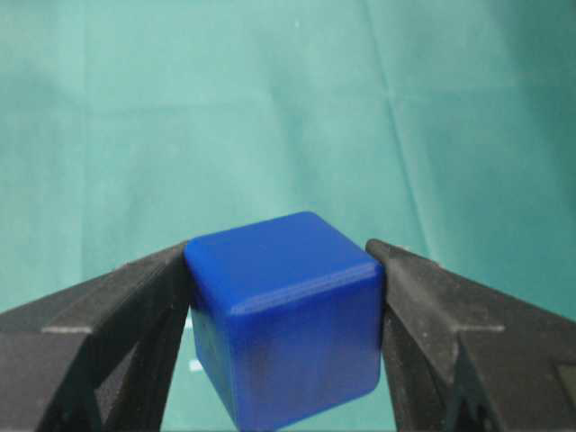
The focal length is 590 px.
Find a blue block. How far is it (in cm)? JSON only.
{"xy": [286, 312], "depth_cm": 11.8}
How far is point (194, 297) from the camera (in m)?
0.133
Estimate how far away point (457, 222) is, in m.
0.420
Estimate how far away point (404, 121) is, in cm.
44.2
